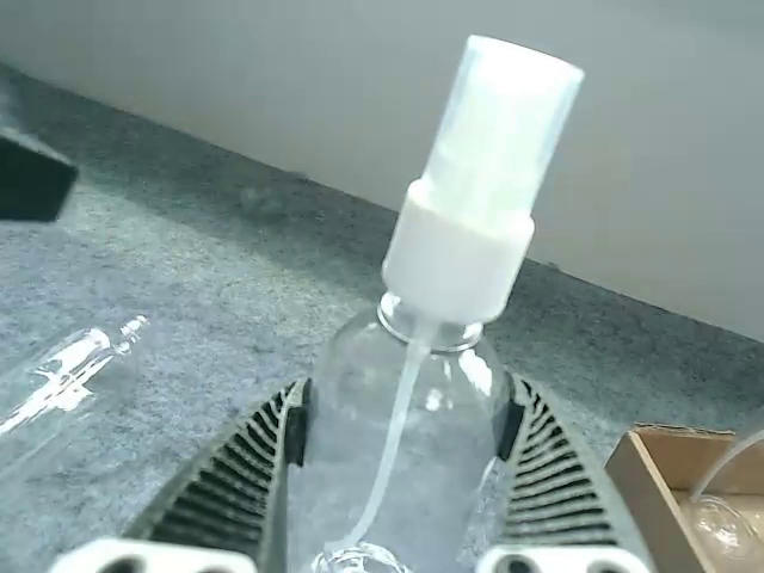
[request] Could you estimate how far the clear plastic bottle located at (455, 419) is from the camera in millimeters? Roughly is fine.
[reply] approximately 97 mm
